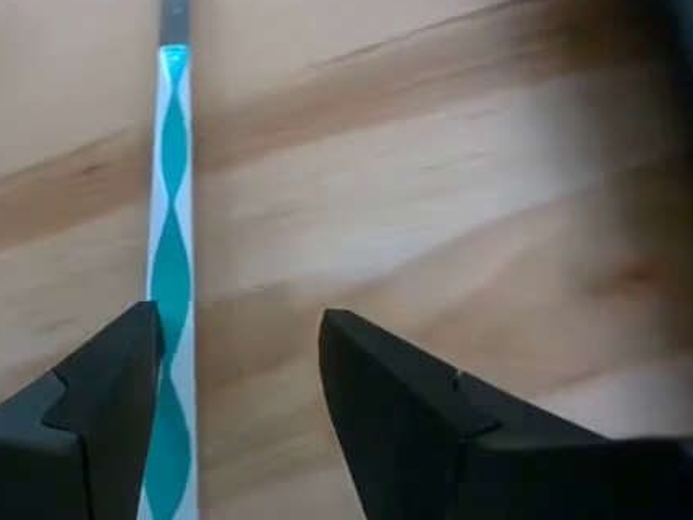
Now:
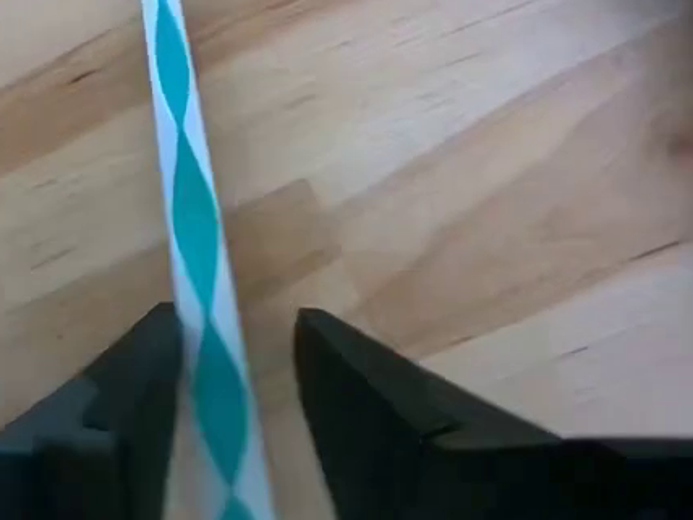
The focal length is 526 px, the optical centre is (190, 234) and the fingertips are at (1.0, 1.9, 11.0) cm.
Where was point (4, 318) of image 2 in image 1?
out of view
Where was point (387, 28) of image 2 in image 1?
[369, 160]
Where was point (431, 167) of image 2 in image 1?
[390, 284]
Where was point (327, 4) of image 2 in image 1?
[320, 134]
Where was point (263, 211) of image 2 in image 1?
[236, 309]
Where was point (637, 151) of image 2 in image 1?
[565, 290]
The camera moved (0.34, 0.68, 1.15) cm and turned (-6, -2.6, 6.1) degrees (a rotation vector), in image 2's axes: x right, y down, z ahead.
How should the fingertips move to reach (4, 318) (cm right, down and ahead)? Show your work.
Same point in image 1: out of view, so can't triangulate
Depth by eye ≈ 11.4 cm
Right of the camera = (x - centre x) * depth / focal length = (4 - 190) * 11.4 / 526 = -4.0 cm
Down from the camera = (y - centre y) * depth / focal length = (318 - 234) * 11.4 / 526 = 1.8 cm
Offset = (right, down, depth) - fingertips = (-4.0, 1.8, 11.4) - (1.0, 1.9, 11.0) = (-5.0, -0.1, 0.4) cm
If I closed now, would that point be between the fingertips? no
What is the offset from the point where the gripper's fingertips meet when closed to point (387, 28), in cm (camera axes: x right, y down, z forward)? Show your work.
Same point in image 1: (369, 160)
Lens distortion: small
With the camera's turn undone = (369, 160) rotated by (6, 2.6, -6.1) degrees = (388, 80)
Parallax in y = 80 - 28 = 52 px
Pixels from centre = 80 - 234 = -154 px
Depth = (focal length * move down - pixels from centre * move ahead) / parallax = (526 * 0.68 - (-154) * 1.15) / 52 = (357.68 - (-177.1)) / 52 = 534.78 / 52 = 10.3 cm
Right of the camera = (x - centre x) * depth / focal length = (387 - 190) * 10.3 / 526 = 3.9 cm
Down from the camera = (y - centre y) * depth / focal length = (28 - 234) * 10.3 / 526 = -4.0 cm
Offset = (right, down, depth) - fingertips = (3.9, -4.0, 10.3) - (1.0, 1.9, 11.0) = (2.9, -5.9, -0.7) cm
If I closed now, would that point be between the fingertips? no
